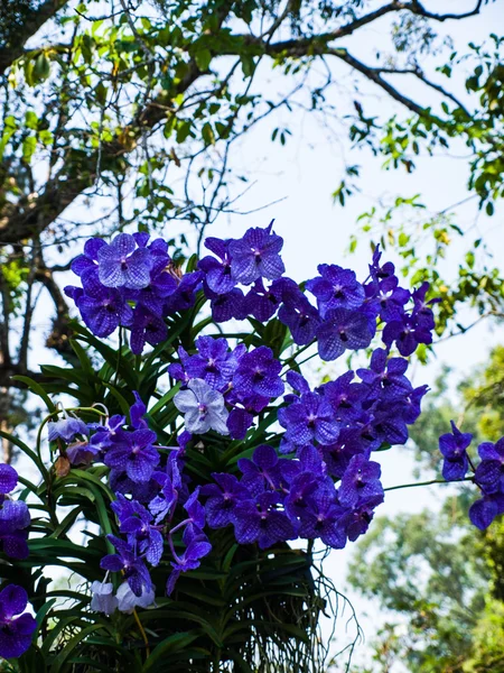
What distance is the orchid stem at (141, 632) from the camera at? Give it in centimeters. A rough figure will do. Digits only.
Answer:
184
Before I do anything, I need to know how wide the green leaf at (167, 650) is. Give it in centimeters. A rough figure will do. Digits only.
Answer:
2
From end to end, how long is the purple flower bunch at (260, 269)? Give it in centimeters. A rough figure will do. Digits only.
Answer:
59
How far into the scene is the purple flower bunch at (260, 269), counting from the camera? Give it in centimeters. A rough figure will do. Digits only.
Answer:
196
